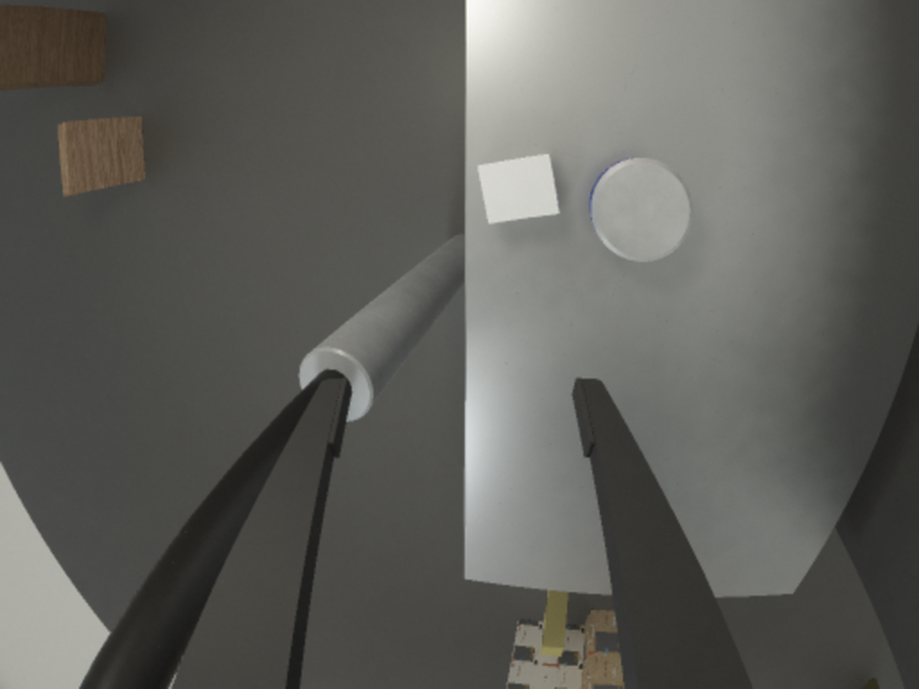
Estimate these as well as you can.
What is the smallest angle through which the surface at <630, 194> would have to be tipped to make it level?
0 degrees.

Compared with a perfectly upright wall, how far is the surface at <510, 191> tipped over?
90 degrees.

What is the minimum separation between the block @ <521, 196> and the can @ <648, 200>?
1.0 inches.

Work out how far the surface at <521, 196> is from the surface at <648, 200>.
4.1 inches.

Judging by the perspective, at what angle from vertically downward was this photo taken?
26 degrees.

